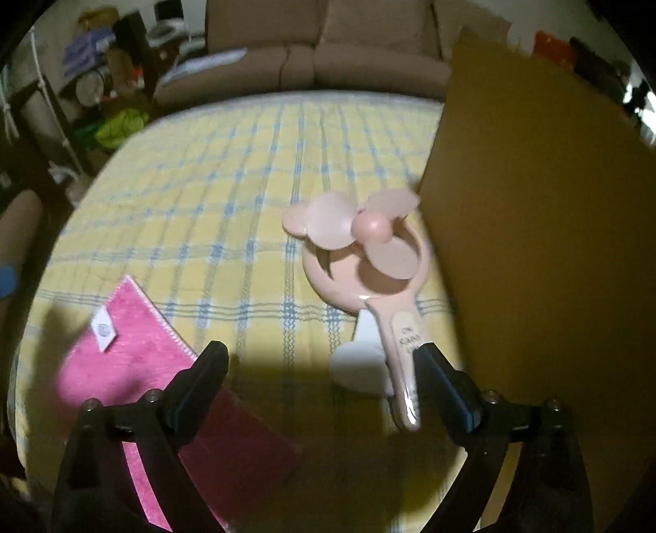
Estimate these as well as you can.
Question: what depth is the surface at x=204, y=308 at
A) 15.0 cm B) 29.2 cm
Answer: A

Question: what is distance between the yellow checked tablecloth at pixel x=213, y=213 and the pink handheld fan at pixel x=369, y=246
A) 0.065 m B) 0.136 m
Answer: B

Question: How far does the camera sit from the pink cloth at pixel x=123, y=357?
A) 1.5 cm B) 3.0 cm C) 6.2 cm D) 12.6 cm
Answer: D

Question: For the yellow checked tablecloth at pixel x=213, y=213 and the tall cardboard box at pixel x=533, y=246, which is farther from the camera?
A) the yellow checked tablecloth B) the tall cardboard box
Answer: A

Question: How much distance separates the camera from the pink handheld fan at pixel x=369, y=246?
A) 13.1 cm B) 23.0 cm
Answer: A

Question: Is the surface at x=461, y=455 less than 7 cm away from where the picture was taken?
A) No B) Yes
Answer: A

